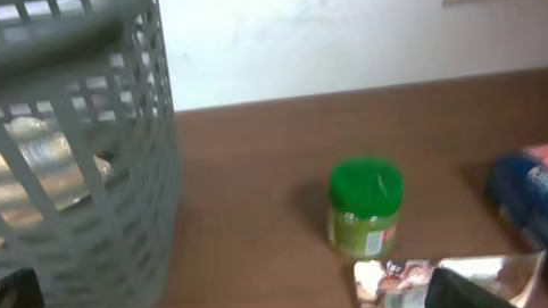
Relative to the camera, the green-lidded jar seen at column 366, row 180 sits at a depth of 0.333 m.
Relative to the gripper, the blue tissue pack seen at column 545, row 183 is on the right.
Relative to the gripper, the green-lidded jar seen at column 366, row 180 is on the right.
